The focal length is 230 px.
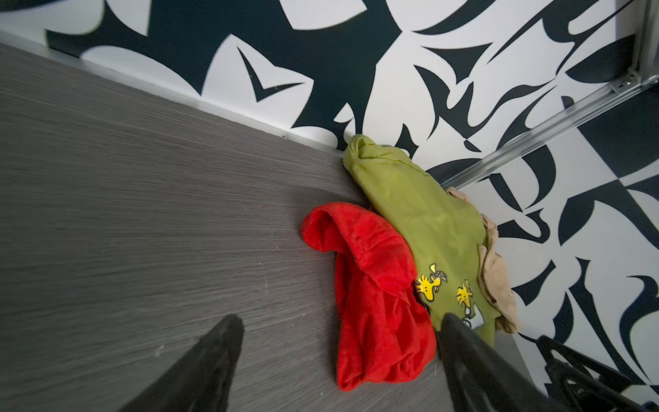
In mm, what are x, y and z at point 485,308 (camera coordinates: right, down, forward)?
(233, 165, 364)

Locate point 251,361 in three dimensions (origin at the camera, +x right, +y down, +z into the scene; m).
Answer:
(-0.068, 0.122, 0.182)

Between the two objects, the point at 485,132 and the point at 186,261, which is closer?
the point at 186,261

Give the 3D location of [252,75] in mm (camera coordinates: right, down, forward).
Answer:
(-105, -141, 285)

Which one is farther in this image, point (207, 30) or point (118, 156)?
point (207, 30)

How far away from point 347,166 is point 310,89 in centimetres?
11.5

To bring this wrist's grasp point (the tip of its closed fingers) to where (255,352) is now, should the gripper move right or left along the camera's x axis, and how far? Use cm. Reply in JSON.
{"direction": "left", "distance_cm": 6.7}

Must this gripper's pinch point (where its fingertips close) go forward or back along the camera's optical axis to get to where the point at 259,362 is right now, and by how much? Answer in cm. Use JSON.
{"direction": "forward", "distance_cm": 9.2}

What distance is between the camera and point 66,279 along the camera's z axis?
5.58 inches

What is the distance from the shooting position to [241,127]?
28.4 cm

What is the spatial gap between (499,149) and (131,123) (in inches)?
28.83

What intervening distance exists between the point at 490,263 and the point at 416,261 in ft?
0.738

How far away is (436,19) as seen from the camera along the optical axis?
28.5 cm

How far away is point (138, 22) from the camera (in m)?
0.217

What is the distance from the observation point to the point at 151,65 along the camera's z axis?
24.6 cm

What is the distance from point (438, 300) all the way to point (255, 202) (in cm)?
25.9

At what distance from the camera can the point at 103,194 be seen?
171 millimetres

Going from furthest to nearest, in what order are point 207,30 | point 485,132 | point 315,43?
1. point 485,132
2. point 315,43
3. point 207,30

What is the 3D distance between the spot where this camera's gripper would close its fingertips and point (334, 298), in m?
0.173

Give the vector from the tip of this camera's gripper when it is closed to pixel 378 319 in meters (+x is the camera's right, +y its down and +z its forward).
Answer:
(0.039, 0.055, 0.120)

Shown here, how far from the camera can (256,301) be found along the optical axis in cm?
20.5

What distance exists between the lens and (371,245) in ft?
0.838

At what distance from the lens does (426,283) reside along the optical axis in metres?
0.307

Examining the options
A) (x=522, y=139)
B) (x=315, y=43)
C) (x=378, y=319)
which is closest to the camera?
(x=378, y=319)

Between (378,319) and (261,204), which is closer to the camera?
(378,319)

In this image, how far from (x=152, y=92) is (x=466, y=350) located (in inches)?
13.20

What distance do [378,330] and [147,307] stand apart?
0.181 m
